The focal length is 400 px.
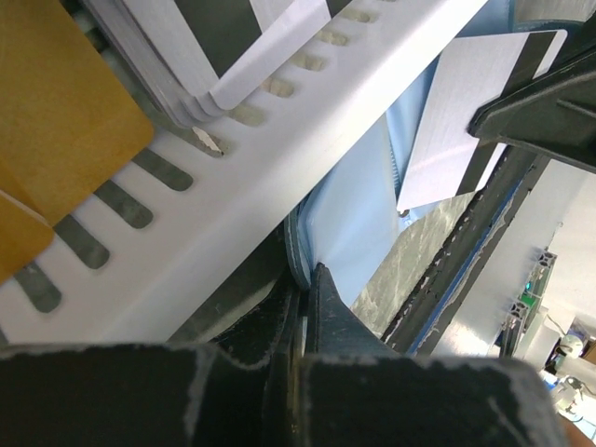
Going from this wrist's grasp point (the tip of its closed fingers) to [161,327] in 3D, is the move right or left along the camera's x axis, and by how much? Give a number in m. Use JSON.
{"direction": "left", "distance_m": 0.027}

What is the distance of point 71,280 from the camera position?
6.8cm

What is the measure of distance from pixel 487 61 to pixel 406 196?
0.210 feet

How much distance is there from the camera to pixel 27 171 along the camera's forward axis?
2.59 inches

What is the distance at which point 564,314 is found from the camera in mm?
2090

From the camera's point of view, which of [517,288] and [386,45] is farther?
[517,288]

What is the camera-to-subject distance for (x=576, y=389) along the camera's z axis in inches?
34.55

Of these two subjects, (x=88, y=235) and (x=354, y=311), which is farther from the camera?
(x=354, y=311)

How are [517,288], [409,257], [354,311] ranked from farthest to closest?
[517,288]
[409,257]
[354,311]

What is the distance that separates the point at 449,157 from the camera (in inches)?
6.96

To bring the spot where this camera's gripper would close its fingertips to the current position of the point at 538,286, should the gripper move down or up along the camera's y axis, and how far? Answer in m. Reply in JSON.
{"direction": "down", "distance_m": 0.113}

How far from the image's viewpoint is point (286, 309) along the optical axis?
99mm

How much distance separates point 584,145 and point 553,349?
926 millimetres

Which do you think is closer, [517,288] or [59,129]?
[59,129]

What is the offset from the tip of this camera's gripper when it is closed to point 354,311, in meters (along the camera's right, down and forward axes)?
(0.026, 0.030, 0.068)

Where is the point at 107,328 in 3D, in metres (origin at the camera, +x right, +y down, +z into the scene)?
(-0.028, 0.016, 0.062)

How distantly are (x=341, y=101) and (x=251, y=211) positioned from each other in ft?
0.093

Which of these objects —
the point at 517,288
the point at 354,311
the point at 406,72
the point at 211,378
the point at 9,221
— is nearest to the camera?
the point at 211,378

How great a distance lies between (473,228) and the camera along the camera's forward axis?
317 millimetres

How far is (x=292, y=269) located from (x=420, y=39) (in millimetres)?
74

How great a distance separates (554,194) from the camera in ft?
1.837

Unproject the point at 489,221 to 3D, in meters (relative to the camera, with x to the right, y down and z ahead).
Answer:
(0.170, -0.002, 0.345)

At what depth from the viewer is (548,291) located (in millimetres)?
1990

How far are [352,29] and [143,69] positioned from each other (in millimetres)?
50

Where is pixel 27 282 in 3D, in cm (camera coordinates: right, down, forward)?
(-4.4, 1.0, 6.8)

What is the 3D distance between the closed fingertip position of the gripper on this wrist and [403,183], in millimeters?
61

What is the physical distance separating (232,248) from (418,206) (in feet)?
0.480
